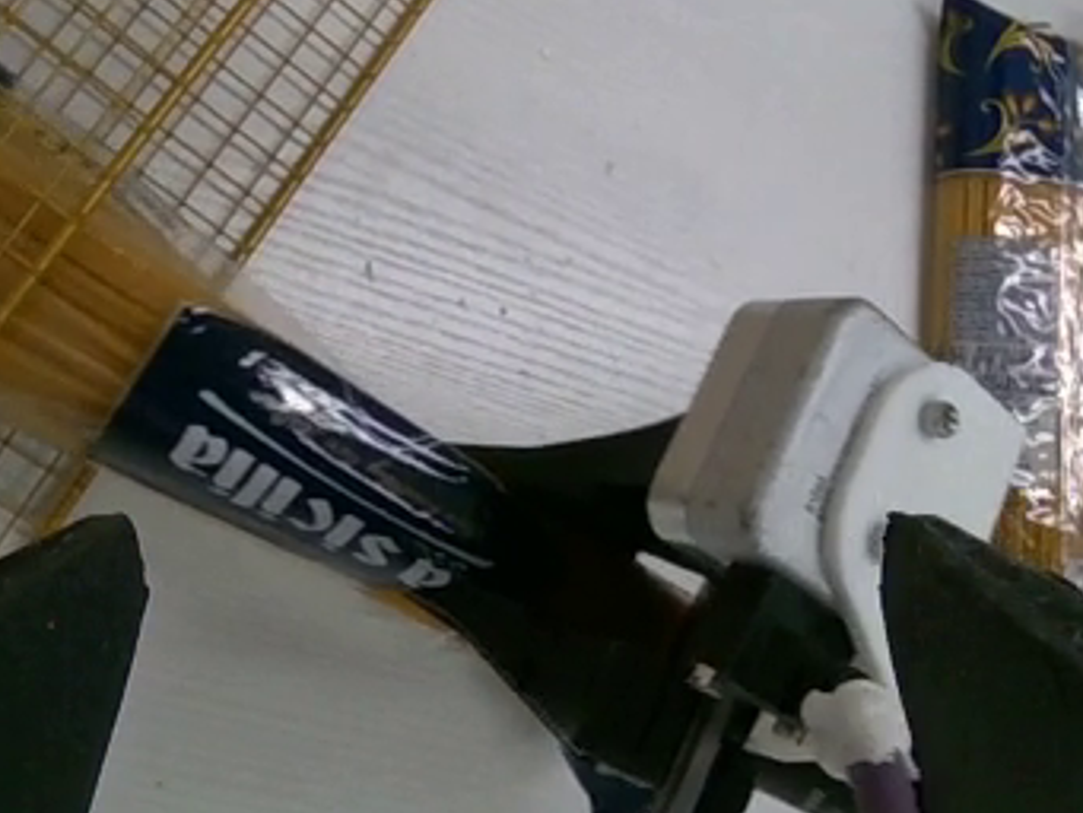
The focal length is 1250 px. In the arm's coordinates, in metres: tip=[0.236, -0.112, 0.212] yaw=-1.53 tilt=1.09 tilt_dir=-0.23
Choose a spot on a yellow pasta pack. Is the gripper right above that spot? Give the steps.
Yellow pasta pack: at (290, 468)
Where the gripper would land: (180, 559)
Offset right in the picture ≈ 0.008 m
Offset up in the picture ≈ 0.018 m
Picture right, in the arm's axes = (cos(yaw), sin(yaw)) = (cos(-1.53), sin(-1.53)) = (0.041, -0.999)
Picture up, in the arm's axes = (-sin(yaw), cos(yaw)) = (0.999, 0.041)
Move = offset right · picture right + offset up · picture up = 0.008 · (0.041, -0.999) + 0.018 · (0.999, 0.041) = (0.018, -0.007) m
New position = tip + move = (0.236, -0.112) + (0.018, -0.007) = (0.254, -0.119) m
Distance to move = √(0.018² + (-0.007)²) = 0.019 m
Lined up (within 0.02 m)? 0.019 < 0.02, so yes
